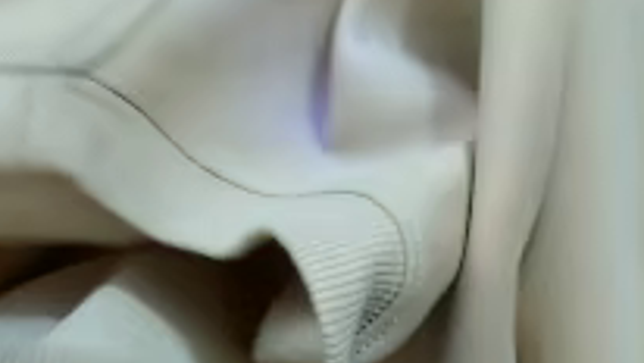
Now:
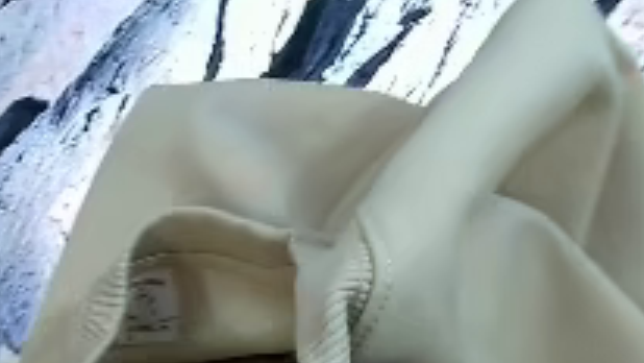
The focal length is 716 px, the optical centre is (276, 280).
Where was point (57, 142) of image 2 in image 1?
out of view
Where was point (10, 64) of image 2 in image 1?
out of view
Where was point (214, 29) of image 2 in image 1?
out of view
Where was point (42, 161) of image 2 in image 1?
out of view
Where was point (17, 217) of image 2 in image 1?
out of view
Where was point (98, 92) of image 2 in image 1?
out of view
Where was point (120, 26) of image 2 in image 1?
out of view
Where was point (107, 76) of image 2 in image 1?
out of view
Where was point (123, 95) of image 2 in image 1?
out of view
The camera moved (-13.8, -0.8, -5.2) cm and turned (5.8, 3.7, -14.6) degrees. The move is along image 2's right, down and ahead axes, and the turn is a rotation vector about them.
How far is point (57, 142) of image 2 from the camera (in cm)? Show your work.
Same point in image 1: out of view, so can't triangulate
Depth by eye ≈ 44.3 cm
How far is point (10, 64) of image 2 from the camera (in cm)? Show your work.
Same point in image 1: out of view, so can't triangulate
Depth by eye ≈ 44.8 cm
